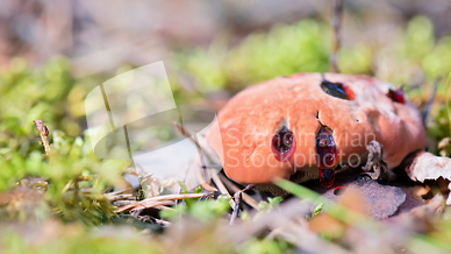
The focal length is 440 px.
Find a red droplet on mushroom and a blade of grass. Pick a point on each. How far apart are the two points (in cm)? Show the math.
Red droplet on mushroom: pixel (326, 155), depth ≈ 10.9 cm
Blade of grass: pixel (446, 90), depth ≈ 13.4 cm
Difference in the image plane ≈ 4.6 cm
Depth difference = 13.4 - 10.9 = 2.5 cm
Distance = √(difference in the image plane² + depth difference²) = √(4.6² + 2.5²) = 5.2 cm
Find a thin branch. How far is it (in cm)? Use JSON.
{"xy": [157, 200], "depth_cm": 11.8}
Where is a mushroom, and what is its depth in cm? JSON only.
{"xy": [312, 127], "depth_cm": 10.9}
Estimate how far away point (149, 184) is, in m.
0.12
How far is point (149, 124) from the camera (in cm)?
17.5
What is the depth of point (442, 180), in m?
0.11
